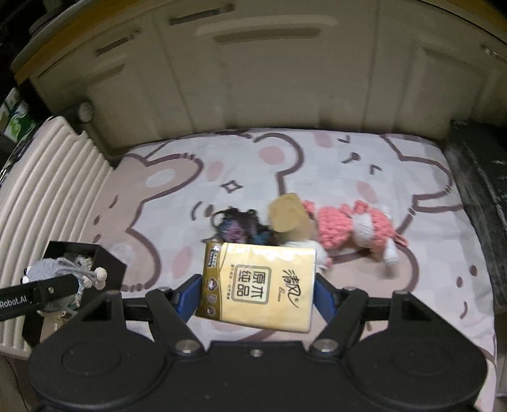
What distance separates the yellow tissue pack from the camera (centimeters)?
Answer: About 13.0 centimetres
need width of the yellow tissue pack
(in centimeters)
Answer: About 6.4 centimetres
